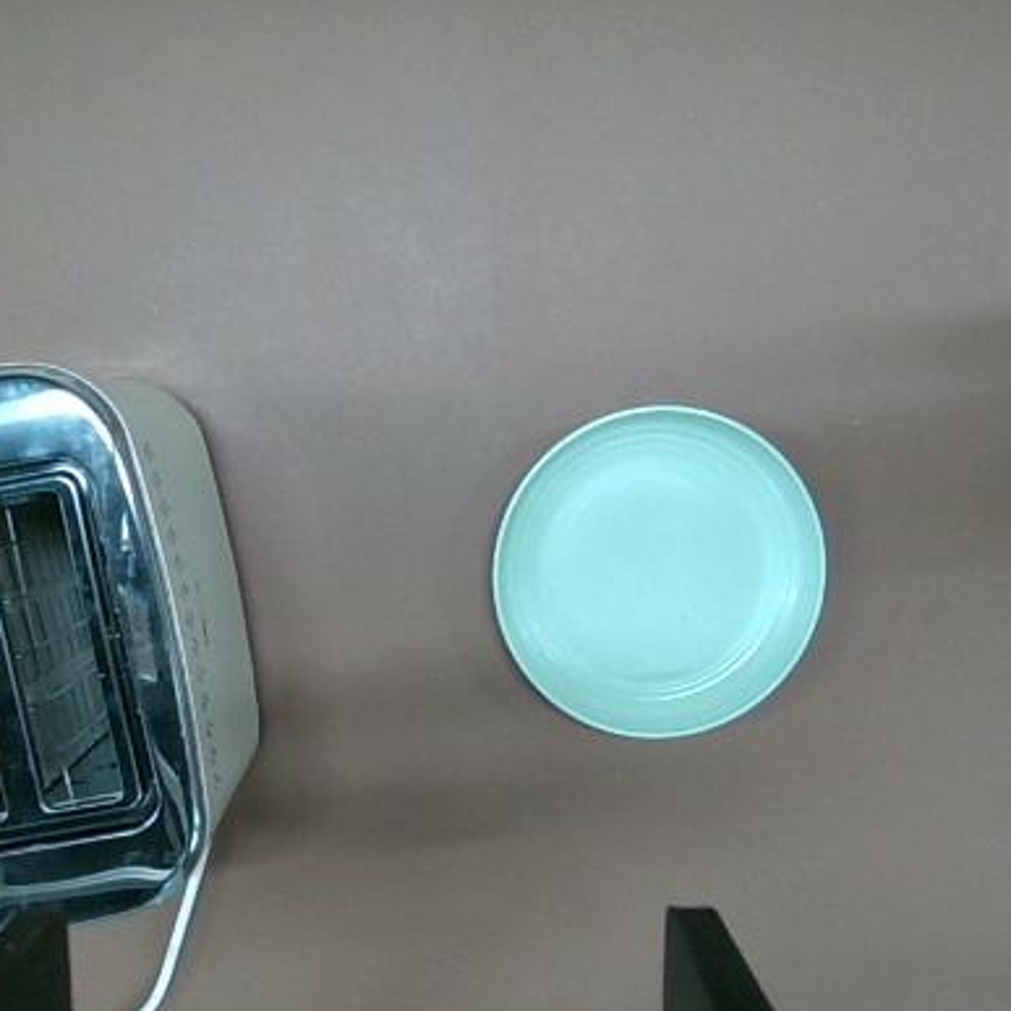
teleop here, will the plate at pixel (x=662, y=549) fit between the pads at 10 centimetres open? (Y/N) N
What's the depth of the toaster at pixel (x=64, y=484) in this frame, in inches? Looks like 17 inches.
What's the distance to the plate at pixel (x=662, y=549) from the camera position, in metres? Roughly 0.62 metres from the viewpoint.
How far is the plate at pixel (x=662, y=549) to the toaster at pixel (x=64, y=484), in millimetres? roughly 351 millimetres
